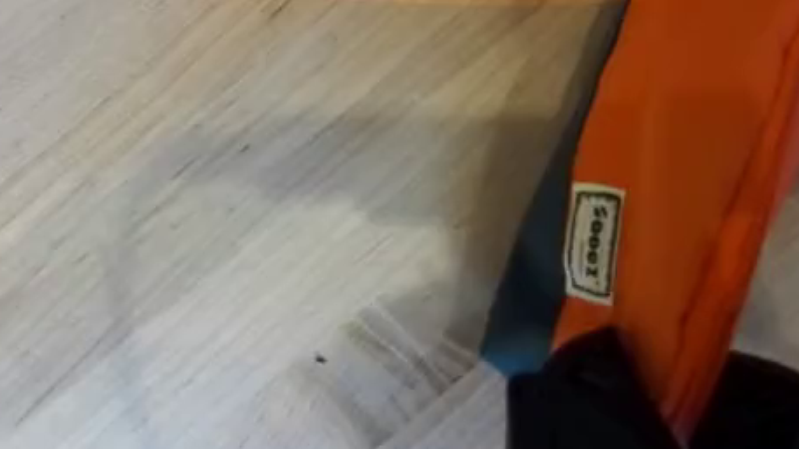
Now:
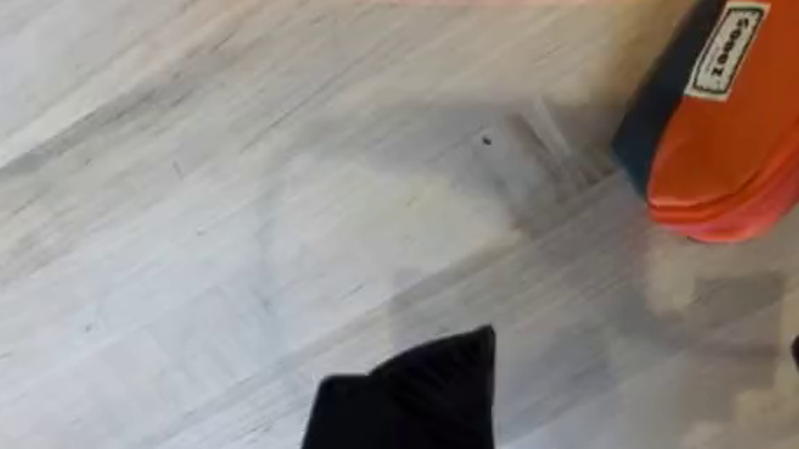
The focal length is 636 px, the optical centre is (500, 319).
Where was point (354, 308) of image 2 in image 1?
out of view
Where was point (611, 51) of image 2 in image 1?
[444, 233]
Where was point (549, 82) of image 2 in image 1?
[381, 280]
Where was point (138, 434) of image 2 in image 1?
out of view
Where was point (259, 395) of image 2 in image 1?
out of view
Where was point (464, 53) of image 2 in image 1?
[272, 265]
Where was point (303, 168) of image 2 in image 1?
[98, 433]
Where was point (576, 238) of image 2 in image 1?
[447, 445]
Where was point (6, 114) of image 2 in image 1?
out of view
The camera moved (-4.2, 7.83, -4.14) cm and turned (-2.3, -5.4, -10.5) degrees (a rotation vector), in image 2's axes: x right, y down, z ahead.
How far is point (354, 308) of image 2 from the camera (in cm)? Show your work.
In image 1: out of view, so can't triangulate
Depth: about 31.2 cm
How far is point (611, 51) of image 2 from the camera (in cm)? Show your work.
In image 1: (444, 233)
Lens distortion: small
Without the rotation = (444, 233) rotated by (2.3, 5.4, 10.5) degrees = (523, 204)
Disparity in y = 204 - 51 = 153 px
Pixels from centre = 204 - 319 = -115 px
Depth = (focal length * move down - pixels from centre * move ahead) / disparity = (636 * 7.83 - (-115) * (-4.14)) / 153 = (4979.88 - 476.1) / 153 = 4503.78 / 153 = 29.4 cm
